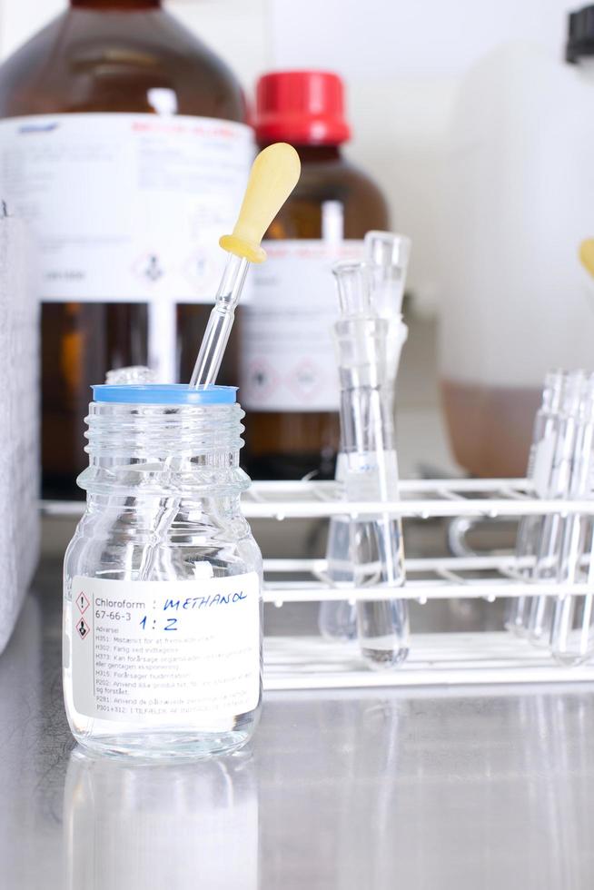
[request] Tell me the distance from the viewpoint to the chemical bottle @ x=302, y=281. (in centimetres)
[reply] 80.1 centimetres
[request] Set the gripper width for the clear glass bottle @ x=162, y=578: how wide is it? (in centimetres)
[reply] 5.8 centimetres
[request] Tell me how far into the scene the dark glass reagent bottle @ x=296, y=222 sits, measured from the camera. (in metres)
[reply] 0.812 metres
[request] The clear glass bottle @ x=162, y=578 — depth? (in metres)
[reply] 0.522 metres
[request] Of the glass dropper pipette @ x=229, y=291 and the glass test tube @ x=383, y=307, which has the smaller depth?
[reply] the glass dropper pipette
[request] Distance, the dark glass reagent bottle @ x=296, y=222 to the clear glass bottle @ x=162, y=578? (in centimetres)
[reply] 32.6 centimetres
